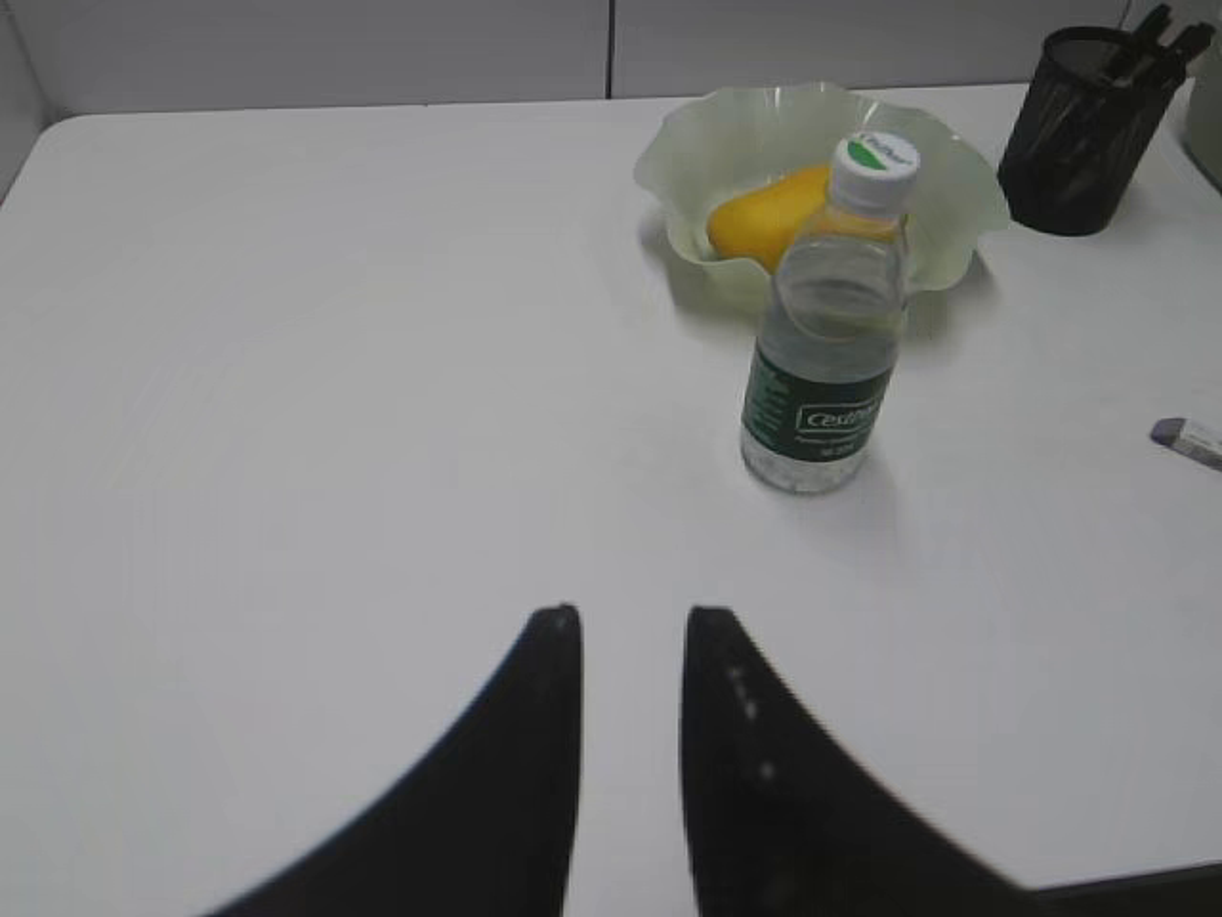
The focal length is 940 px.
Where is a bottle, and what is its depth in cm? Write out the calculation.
Pixel: (833, 323)
Opposite edges: (775, 295), (902, 329)
Size in pixels = sqrt((902 - 775)^2 + (329 - 295)^2) = 131 px
True size ≈ 5.5 cm
Depth = focal length * true size / size in pixels = 940 * 5.5 / 131 = 39.5 cm
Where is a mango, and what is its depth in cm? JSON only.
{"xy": [757, 224], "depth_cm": 53.0}
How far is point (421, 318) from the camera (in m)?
0.529
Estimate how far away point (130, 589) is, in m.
0.401
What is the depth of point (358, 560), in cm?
41.6
